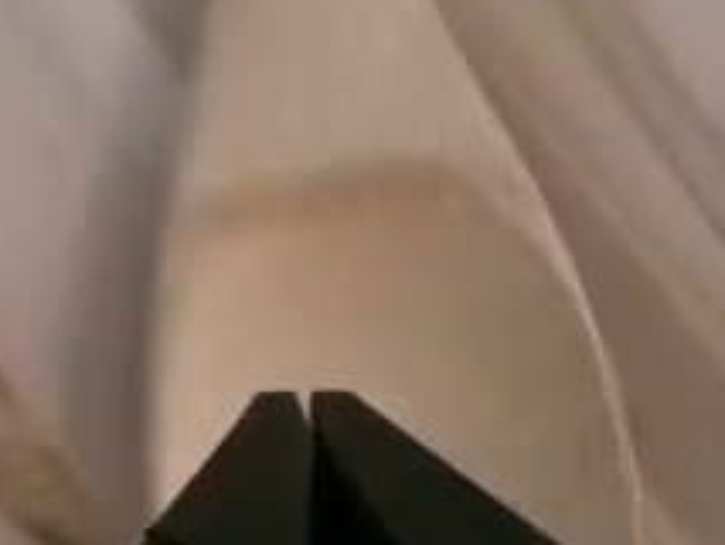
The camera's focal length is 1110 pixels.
Q: What's the distance to the surface at x=124, y=362 from the camera position? Give it in centimeters.
A: 14.6 cm.
Q: Report the point-to-point distance between the surface at x=529, y=471 and the surface at x=124, y=362. Give it in centimeters.
A: 5.5 cm.
Q: How far into the scene is the surface at x=536, y=49, counting from the camera? Give it in centimeters.
A: 14.5 cm.
